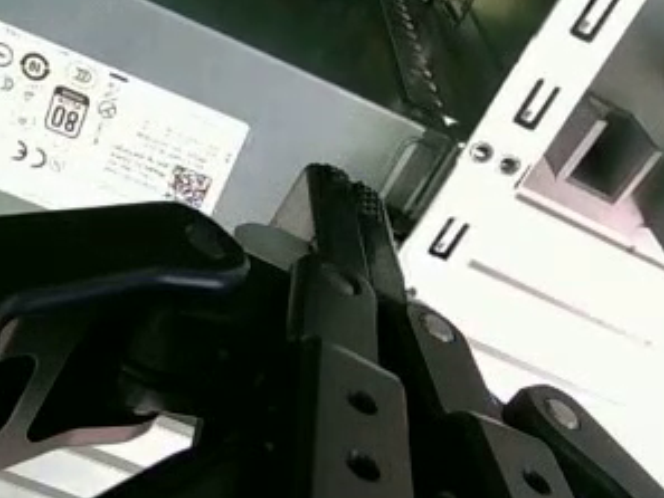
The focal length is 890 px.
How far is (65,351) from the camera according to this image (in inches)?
3.88

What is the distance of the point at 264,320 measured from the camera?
0.116 m

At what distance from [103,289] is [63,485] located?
42.7cm

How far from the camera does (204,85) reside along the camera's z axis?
0.208 metres

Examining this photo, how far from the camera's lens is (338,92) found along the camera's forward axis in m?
0.210

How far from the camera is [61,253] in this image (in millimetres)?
97

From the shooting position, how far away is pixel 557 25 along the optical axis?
18.8 cm

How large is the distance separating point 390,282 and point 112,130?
0.106 metres

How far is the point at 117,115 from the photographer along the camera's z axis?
21.1 cm

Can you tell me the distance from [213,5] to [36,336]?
0.142 m

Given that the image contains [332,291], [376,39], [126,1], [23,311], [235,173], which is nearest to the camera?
[23,311]

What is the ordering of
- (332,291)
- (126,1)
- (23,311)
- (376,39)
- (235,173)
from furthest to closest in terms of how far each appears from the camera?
(376,39) > (235,173) > (126,1) > (332,291) > (23,311)

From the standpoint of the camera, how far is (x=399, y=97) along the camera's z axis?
8.91 inches

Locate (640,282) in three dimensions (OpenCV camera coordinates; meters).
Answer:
(0.146, 0.016, 0.431)

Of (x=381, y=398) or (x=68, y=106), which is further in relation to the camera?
(x=68, y=106)

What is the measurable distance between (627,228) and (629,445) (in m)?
0.137

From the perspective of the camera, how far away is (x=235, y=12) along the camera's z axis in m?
0.222

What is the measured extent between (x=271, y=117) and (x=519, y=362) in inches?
10.96

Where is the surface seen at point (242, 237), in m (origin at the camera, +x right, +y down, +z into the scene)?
(-0.014, -0.002, 0.132)

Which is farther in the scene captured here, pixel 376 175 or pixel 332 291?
pixel 376 175

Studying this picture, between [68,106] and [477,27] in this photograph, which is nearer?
[68,106]

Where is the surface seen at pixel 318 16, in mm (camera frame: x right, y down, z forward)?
(-4, -66, 255)

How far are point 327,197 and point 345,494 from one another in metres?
0.080
